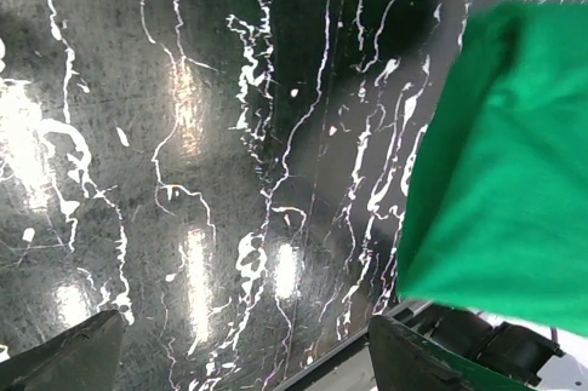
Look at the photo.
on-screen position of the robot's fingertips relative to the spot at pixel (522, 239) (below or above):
Below.
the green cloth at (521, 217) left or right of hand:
Right.
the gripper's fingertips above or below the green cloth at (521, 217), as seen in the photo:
Below.
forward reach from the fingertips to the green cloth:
7.0 cm.
